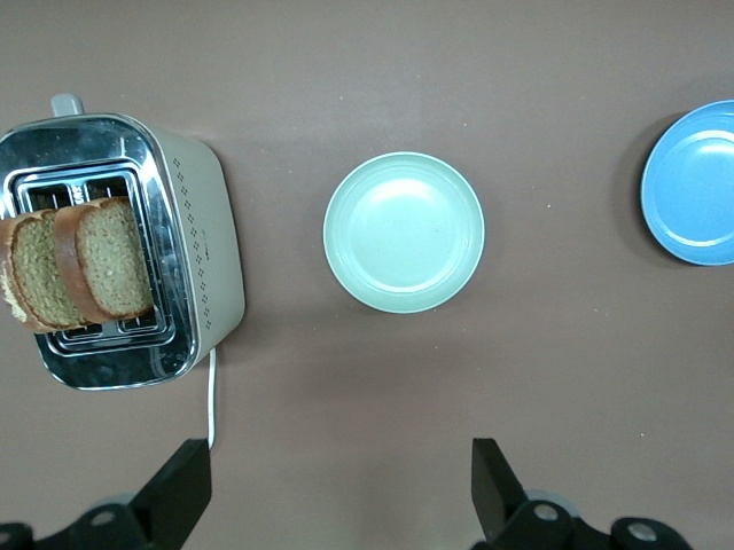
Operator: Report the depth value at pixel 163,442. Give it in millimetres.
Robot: ~623 millimetres.
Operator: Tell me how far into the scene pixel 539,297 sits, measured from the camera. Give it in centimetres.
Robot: ~58.7 centimetres.
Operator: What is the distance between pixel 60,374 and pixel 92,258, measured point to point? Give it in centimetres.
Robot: ~13.6 centimetres.
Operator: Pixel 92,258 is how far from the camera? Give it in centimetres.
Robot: ~35.9 centimetres.
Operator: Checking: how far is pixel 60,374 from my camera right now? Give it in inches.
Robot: ~16.3 inches.
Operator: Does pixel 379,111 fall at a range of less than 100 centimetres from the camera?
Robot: Yes.
